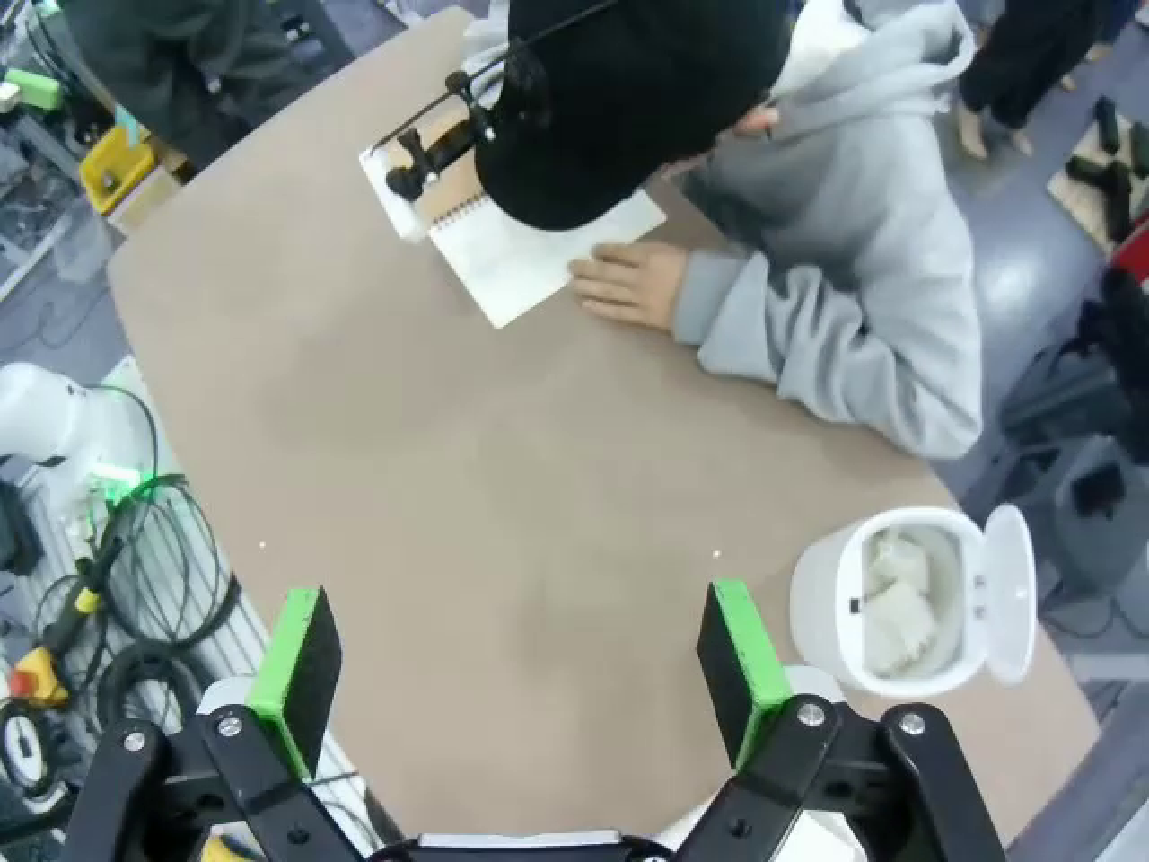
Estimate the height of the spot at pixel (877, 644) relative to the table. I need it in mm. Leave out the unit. 48
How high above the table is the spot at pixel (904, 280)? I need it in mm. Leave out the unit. 115
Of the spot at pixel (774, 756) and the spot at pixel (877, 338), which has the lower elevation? spot at pixel (877, 338)
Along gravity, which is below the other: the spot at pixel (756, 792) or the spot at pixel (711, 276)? spot at pixel (711, 276)
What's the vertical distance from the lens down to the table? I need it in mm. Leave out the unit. 572
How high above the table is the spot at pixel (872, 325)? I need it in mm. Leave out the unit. 85
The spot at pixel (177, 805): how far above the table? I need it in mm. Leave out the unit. 480
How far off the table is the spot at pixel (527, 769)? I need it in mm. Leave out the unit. 0
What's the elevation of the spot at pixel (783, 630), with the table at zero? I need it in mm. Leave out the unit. 0
